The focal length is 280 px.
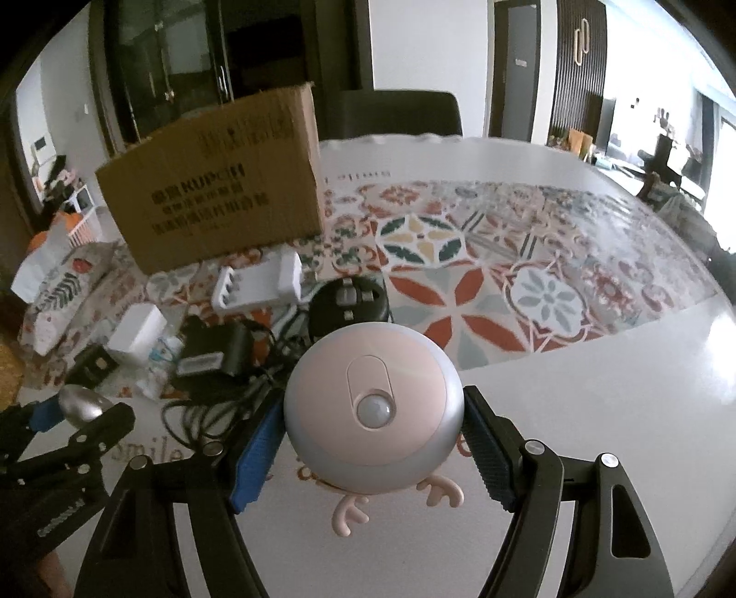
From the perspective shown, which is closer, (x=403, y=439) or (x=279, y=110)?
(x=403, y=439)

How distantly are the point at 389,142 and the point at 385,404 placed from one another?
0.577 metres

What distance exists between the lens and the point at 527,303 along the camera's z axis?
20.4 centimetres

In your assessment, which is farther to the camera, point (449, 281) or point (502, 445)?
point (449, 281)

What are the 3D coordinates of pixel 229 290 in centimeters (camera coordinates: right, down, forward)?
(-12.0, -2.2, 21.7)

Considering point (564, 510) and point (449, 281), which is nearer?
point (564, 510)

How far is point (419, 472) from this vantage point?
83mm

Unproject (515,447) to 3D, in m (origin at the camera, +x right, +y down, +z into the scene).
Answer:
(0.042, 0.038, 0.070)

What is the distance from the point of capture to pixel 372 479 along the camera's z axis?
82 mm

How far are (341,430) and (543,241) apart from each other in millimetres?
288

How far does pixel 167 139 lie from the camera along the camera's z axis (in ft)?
0.504

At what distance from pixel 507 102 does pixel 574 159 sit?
3028 mm

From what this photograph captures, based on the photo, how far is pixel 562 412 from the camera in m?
0.144

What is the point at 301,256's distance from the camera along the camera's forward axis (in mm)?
254

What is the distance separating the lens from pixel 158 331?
198mm

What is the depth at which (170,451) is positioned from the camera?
137mm

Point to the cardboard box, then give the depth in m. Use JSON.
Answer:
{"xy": [216, 189], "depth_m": 0.204}

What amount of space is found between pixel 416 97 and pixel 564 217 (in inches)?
23.69
